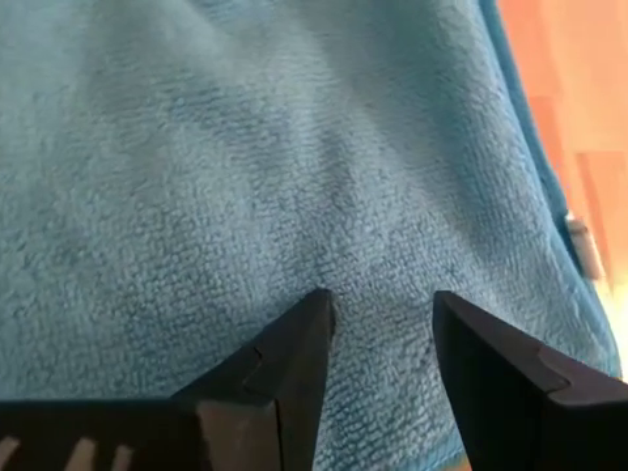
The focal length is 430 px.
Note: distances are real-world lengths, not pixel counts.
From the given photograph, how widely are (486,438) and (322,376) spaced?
0.111 ft

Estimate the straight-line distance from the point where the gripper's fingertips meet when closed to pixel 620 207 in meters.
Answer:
0.080

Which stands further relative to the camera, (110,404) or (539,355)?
(539,355)

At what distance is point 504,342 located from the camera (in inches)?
2.85

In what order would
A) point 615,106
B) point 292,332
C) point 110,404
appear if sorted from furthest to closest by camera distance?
point 615,106
point 292,332
point 110,404

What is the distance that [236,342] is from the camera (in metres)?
0.089

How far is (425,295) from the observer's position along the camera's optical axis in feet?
0.327

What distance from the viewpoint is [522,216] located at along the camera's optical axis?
0.104m

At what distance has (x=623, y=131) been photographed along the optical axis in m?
0.126

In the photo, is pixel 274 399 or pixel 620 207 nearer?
pixel 274 399

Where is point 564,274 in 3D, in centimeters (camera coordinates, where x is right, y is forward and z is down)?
(6.4, 10.4, 1.0)

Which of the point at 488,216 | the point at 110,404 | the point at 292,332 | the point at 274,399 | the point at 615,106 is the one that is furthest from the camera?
the point at 615,106

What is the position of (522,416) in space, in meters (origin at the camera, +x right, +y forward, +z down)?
(0.031, 0.061, 0.027)

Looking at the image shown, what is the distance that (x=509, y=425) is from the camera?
65 mm

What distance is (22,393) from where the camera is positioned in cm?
7.9

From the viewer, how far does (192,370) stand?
8.7cm

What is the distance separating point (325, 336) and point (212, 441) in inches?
2.13

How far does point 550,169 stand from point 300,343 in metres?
0.087

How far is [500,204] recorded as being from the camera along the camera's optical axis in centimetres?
10.5

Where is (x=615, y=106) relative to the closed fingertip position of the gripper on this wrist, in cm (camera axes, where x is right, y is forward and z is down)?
(7.7, 1.8, -5.9)

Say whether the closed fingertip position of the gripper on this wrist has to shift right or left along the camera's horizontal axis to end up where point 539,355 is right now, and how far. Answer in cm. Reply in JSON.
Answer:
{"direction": "right", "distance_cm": 1.9}

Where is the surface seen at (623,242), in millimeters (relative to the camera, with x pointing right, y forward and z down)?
(92, 118, 2)

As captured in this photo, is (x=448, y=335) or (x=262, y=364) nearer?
(x=262, y=364)

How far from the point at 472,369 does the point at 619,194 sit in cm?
8.4
